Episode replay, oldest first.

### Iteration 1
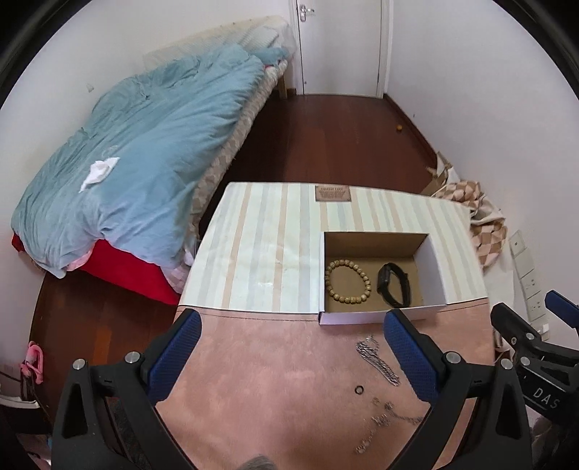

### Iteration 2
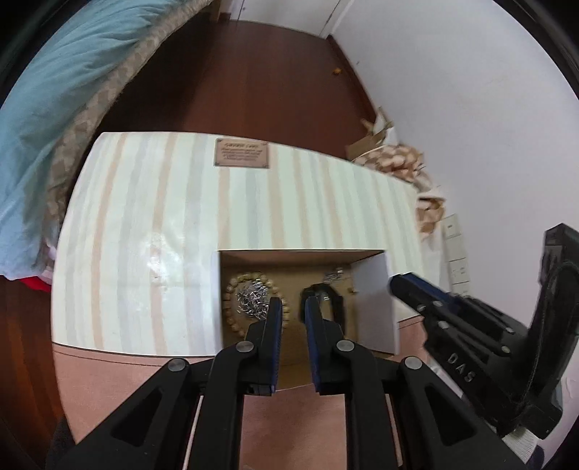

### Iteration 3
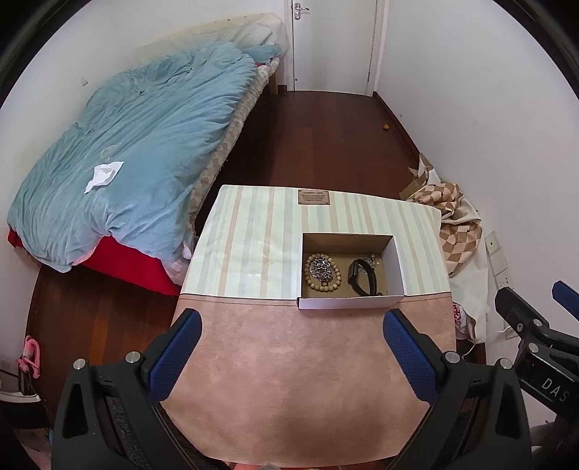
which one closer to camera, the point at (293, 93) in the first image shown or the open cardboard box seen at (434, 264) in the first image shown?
open cardboard box seen at (434, 264) in the first image shown
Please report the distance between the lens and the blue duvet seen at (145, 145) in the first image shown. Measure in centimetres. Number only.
37.7
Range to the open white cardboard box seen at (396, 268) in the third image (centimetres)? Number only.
36.2
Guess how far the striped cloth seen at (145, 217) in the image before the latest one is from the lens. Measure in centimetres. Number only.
21.7
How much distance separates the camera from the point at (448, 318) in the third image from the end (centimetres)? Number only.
28.9
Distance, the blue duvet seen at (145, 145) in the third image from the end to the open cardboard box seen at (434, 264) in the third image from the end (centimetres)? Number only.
60.2
